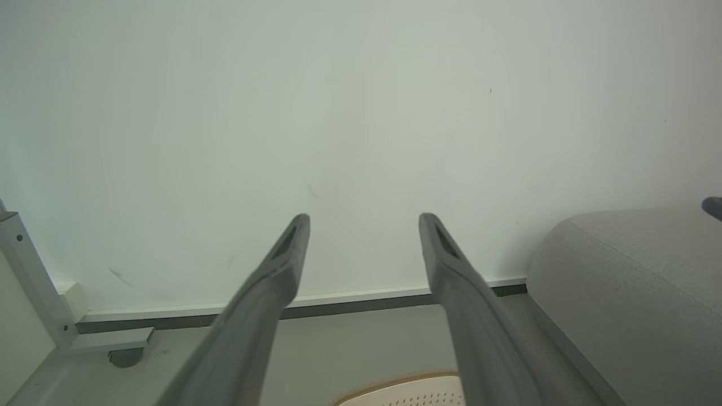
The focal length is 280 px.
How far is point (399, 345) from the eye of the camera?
0.62m

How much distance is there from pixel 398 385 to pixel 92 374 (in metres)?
0.61

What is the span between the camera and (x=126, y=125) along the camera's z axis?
46.0 cm

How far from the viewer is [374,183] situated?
0.59 metres

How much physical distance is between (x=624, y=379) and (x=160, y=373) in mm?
857

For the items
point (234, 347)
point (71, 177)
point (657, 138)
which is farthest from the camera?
point (657, 138)

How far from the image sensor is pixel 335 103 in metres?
0.51

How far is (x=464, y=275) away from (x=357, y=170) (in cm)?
50.5

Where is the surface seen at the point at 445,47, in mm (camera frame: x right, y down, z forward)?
(157, -314, 502)

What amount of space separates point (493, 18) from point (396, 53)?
196 millimetres

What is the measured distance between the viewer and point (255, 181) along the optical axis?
21.30 inches

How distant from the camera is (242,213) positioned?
56.2cm

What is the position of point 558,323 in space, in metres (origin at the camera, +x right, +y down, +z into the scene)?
(0.421, 0.231, 0.574)

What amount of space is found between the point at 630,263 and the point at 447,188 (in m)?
0.35

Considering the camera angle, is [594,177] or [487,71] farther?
[594,177]

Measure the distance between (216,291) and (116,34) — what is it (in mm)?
512

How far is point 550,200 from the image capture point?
0.69 meters

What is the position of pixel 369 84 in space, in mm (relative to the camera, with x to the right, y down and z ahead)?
(16, -245, 506)

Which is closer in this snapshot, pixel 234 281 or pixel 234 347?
pixel 234 347

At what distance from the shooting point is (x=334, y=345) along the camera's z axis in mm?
616

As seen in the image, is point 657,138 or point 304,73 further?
point 657,138

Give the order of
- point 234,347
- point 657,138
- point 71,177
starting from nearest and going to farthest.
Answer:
point 234,347 < point 71,177 < point 657,138

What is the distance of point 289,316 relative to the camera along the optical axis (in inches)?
26.37
